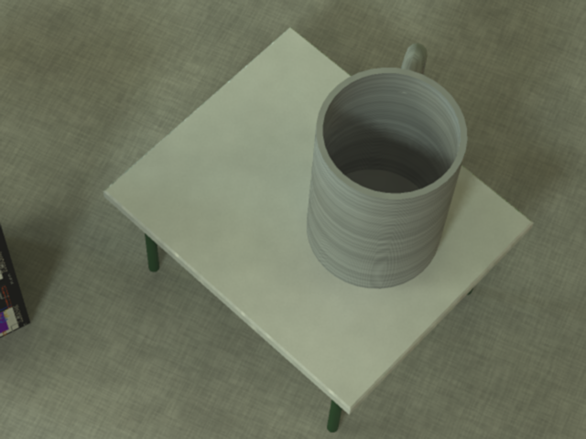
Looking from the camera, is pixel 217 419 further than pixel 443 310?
Yes

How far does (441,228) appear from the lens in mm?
747

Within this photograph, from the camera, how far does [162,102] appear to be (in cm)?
91.6

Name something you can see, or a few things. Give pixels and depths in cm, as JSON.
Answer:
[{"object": "mug", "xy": [385, 155], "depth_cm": 77.9}]

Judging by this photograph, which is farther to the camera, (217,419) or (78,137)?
(78,137)

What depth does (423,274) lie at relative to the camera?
77.3cm

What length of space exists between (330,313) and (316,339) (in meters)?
0.016

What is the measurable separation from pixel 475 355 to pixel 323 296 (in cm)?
12.7

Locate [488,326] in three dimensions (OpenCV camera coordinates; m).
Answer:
(0.109, 0.060, 0.860)

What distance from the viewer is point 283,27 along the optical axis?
0.943 metres

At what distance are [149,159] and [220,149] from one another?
3.7cm

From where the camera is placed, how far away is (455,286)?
2.529 ft

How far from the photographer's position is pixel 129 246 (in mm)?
874

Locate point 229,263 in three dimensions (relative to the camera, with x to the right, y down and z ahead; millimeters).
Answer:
(-32, 22, 772)

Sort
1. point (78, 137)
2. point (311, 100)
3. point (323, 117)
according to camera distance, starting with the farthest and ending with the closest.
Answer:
point (78, 137) > point (311, 100) > point (323, 117)

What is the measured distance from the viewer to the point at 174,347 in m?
0.848

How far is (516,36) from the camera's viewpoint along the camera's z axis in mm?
947

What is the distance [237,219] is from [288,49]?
4.17 inches
